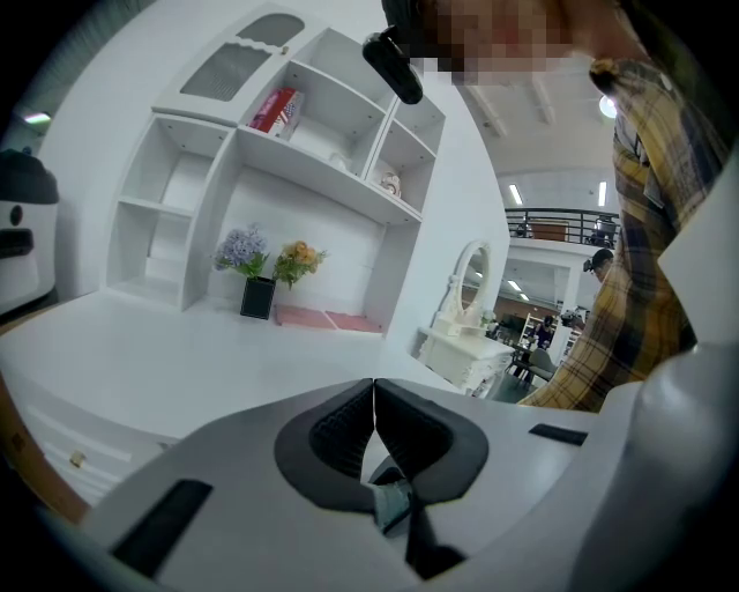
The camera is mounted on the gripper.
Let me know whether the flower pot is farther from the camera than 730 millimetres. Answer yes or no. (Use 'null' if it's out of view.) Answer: No.
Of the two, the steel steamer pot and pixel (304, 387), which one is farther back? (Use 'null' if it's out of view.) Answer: null
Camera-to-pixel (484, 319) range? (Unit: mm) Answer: 1542 millimetres.
